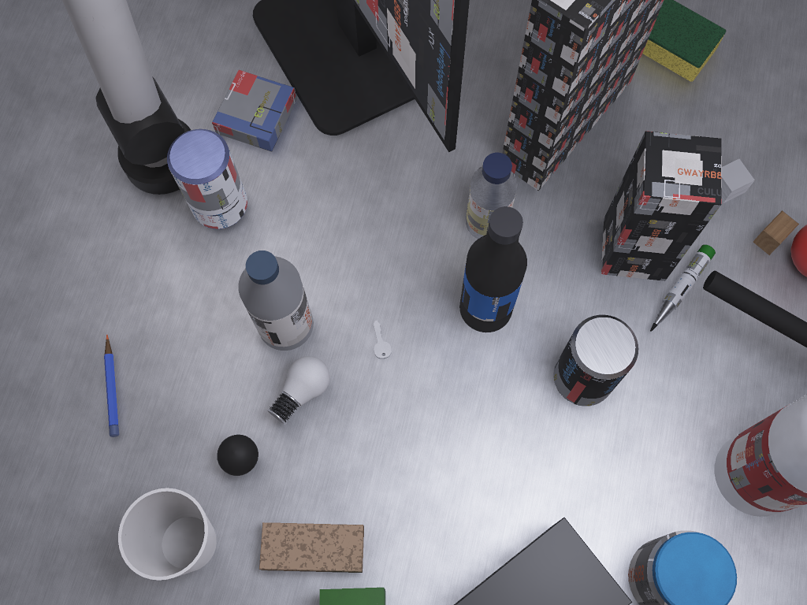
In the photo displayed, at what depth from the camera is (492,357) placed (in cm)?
101.0

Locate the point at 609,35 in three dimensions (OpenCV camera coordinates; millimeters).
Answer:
(198, -256, 875)

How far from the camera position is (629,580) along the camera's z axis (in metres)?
0.92

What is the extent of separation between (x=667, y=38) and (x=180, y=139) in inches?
23.34

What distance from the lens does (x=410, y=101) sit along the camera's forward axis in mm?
1121

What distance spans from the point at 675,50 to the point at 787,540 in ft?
1.89

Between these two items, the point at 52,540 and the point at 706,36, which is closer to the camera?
the point at 52,540

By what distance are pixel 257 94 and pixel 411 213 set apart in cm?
23.7

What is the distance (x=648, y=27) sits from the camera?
3.305 feet

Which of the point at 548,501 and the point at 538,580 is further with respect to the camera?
the point at 548,501

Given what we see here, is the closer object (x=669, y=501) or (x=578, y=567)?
(x=578, y=567)

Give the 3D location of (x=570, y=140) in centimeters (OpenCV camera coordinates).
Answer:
(19.1, -18.5, 104.2)

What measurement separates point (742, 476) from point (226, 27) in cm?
80.9

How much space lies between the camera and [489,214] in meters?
0.99

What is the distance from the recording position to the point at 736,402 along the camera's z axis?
0.99 m

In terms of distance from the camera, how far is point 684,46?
1.10 metres

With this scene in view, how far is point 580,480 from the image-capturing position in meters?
0.96
